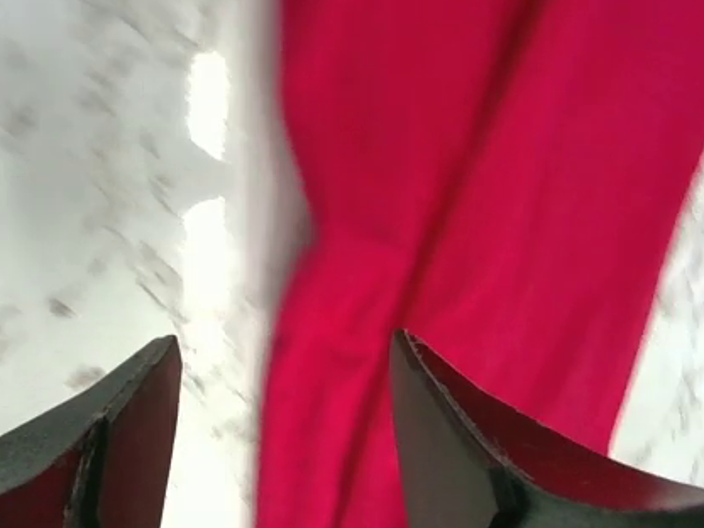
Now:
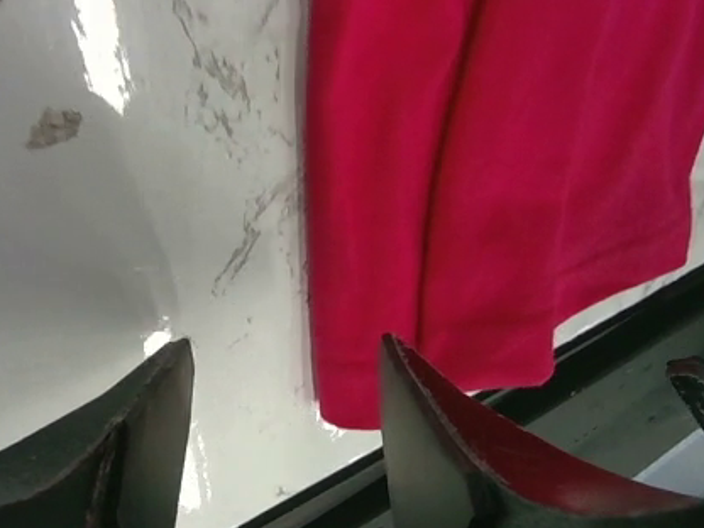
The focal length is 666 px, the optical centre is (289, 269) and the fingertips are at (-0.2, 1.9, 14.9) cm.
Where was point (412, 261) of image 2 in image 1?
[330, 493]
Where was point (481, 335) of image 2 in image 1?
out of view
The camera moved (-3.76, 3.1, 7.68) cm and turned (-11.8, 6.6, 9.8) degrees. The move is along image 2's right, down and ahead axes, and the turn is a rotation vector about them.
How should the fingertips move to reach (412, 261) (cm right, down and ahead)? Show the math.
Match in image 1: (330, 493)
Lens distortion: small
Corrected for the turn = (330, 493) rotated by (11.8, -6.6, -9.8) degrees = (278, 345)
Disparity in x = 278 - 412 = -134 px
Pixels from centre = 278 - 289 = -11 px
Depth = (focal length * move right - pixels from centre * move ahead) / disparity = (666 * (-3.76) - (-11) * 7.68) / (-134) = (-2504.16 - (-84.48)) / (-134) = -2419.68 / (-134) = 18.1 cm
Right of the camera = (x - centre x) * depth / focal length = (412 - 289) * 18.1 / 666 = 3.3 cm
Down from the camera = (y - centre y) * depth / focal length = (261 - 269) * 18.1 / 666 = -0.2 cm
From the fingertips = (right, down, depth) - fingertips = (3.3, -0.2, 18.1) - (-0.2, 1.9, 14.9) = (3.5, -2.1, 3.2) cm
Between the fingers? no
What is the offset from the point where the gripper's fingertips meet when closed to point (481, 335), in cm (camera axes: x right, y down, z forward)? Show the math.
Match in image 1: out of view, so can't triangulate
Depth by eye: about 19.2 cm
Right of the camera = (x - centre x) * depth / focal length = (481 - 289) * 19.2 / 666 = 5.5 cm
Down from the camera = (y - centre y) * depth / focal length = (335 - 269) * 19.2 / 666 = 1.9 cm
From the fingertips = (right, down, depth) - fingertips = (5.5, 1.9, 19.2) - (-0.2, 1.9, 14.9) = (5.7, 0.0, 4.3) cm
Between the fingers? no
